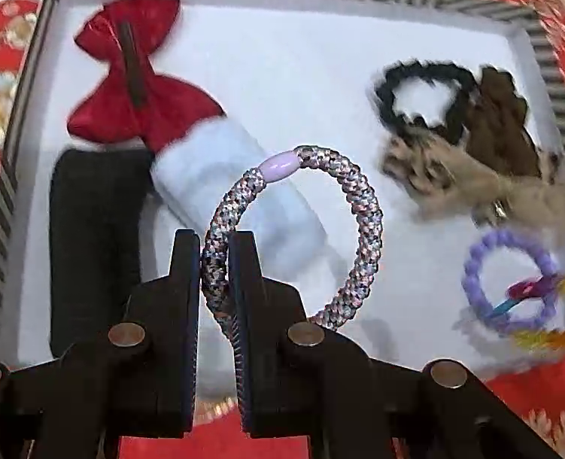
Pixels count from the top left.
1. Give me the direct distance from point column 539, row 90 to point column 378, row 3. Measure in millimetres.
The distance is about 129mm.
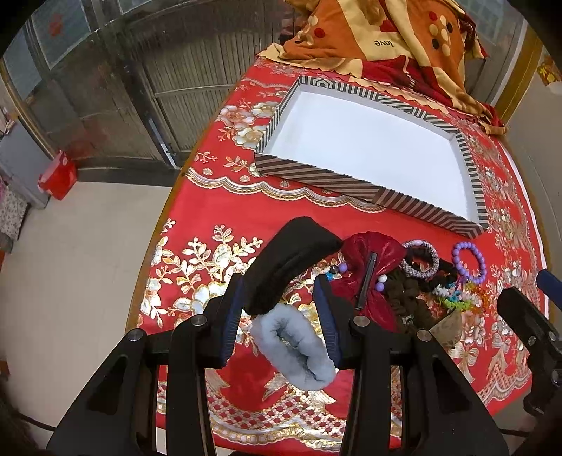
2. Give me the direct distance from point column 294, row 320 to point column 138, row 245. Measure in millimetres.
The distance is about 1281mm.
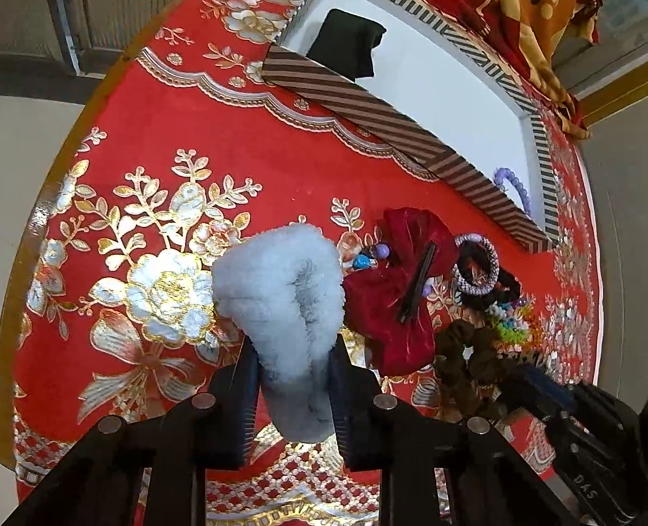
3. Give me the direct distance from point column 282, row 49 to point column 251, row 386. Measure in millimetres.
The distance is about 195mm.
